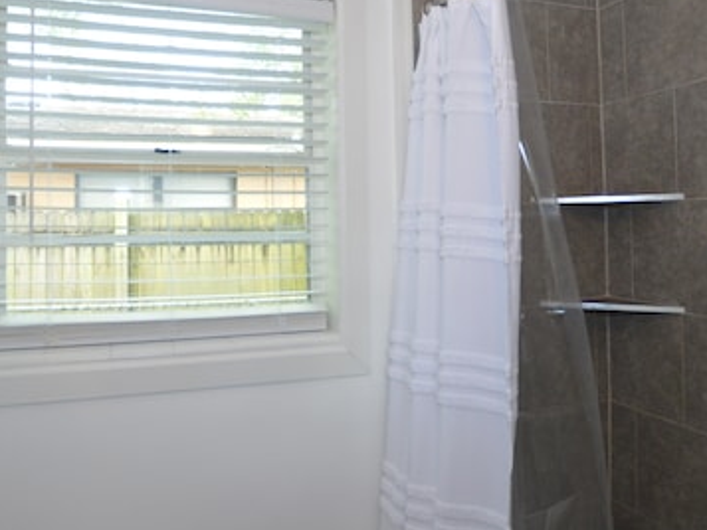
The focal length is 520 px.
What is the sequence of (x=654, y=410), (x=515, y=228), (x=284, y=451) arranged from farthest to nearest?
(x=654, y=410), (x=284, y=451), (x=515, y=228)

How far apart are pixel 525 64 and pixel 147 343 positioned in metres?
1.12

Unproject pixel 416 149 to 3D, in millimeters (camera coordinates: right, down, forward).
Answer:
(152, -300, 1333)

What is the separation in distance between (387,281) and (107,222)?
762mm

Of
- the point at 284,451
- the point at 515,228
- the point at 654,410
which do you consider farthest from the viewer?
the point at 654,410

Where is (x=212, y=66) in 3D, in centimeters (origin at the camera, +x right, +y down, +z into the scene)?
(-37, -52, 127)

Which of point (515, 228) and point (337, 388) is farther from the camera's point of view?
point (337, 388)

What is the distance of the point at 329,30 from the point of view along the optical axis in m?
1.40

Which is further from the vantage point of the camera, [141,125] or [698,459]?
[698,459]

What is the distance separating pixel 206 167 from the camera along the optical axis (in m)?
1.31

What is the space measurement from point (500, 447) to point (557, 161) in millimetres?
913

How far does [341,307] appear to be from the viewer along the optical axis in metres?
1.44

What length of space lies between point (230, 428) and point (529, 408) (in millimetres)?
717

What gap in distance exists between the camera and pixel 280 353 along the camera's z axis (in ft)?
4.54

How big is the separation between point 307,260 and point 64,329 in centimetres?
66

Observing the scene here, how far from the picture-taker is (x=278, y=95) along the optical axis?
4.50 feet

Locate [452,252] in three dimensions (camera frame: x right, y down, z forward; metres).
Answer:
(0.21, -0.04, 1.23)

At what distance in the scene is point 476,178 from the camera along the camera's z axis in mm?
1207

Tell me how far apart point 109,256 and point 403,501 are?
95 cm

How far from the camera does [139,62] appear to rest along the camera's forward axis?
3.94ft

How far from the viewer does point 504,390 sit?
1215 millimetres

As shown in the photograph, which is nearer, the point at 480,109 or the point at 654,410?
the point at 480,109

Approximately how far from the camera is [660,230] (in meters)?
1.61
